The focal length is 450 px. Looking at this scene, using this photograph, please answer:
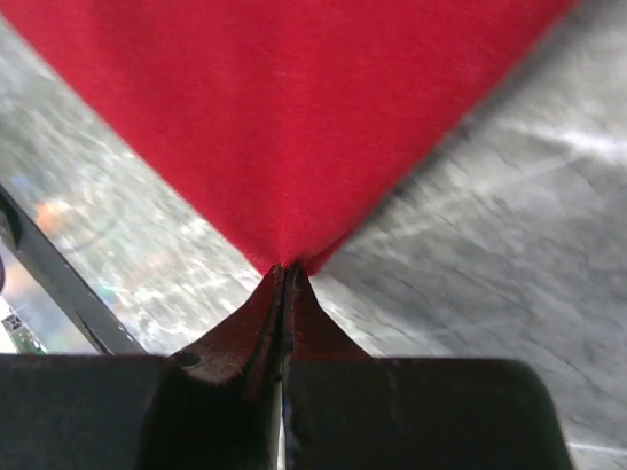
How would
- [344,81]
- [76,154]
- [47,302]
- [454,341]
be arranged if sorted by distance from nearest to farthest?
1. [344,81]
2. [454,341]
3. [76,154]
4. [47,302]

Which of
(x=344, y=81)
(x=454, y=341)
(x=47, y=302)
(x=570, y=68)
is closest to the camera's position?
(x=570, y=68)

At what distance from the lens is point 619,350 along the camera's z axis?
0.104m

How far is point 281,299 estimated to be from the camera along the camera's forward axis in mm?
112

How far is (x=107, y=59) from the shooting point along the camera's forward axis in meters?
0.148

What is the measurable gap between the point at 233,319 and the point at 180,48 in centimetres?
8.3

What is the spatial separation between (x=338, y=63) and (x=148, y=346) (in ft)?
1.016

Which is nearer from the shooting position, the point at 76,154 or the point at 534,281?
the point at 534,281

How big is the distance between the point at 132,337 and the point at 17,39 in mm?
237

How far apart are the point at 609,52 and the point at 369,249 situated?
0.079 metres

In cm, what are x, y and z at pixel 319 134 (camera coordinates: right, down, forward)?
(0.1, -2.7, 11.9)

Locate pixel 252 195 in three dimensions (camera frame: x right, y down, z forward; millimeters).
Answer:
(-20, -13, 146)

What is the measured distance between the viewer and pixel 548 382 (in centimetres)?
12.1

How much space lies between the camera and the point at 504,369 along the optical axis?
0.112ft

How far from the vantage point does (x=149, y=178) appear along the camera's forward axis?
20.4 cm

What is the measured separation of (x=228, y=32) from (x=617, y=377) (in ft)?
0.424

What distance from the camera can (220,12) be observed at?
0.378 feet

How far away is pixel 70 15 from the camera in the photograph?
147 millimetres

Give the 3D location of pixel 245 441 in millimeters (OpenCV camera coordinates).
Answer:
(-9, 26, 58)

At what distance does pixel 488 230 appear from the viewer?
0.108 metres

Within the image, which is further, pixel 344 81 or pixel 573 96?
pixel 344 81

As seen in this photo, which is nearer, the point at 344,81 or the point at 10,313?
the point at 344,81
